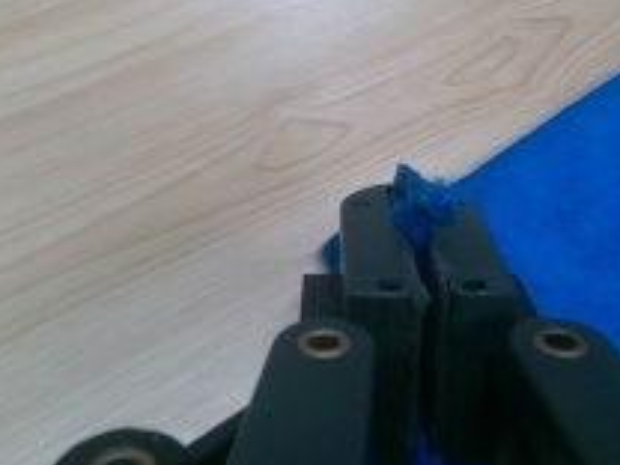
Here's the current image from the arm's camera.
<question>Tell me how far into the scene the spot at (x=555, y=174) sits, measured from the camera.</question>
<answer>around 7.5 in</answer>
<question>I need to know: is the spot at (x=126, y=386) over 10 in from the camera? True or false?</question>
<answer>false</answer>
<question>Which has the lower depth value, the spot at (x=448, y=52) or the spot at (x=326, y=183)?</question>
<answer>the spot at (x=326, y=183)</answer>
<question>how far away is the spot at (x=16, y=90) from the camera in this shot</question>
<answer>around 7.6 in</answer>
